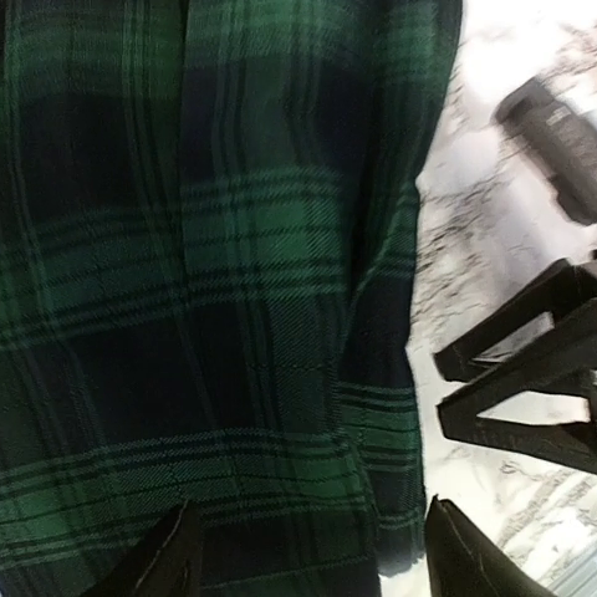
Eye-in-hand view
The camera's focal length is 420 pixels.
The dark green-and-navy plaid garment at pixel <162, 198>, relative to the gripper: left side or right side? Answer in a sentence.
From the hand's current position, the dark green-and-navy plaid garment at pixel <162, 198> is to the left.
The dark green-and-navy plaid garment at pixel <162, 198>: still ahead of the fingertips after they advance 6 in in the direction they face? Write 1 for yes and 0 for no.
0
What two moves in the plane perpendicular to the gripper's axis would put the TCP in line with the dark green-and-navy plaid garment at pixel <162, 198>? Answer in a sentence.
Aligning the claw with the dark green-and-navy plaid garment at pixel <162, 198> in the end effector's frame takes 2.2 in to the left and 2.5 in up.
